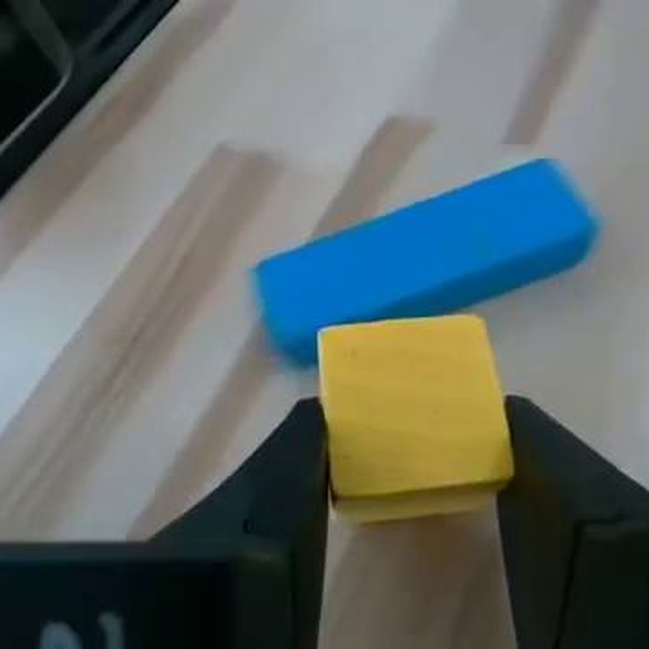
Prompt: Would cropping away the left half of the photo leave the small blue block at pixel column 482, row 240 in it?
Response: yes

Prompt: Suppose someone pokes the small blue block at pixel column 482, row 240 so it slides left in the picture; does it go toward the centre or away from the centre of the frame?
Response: toward the centre

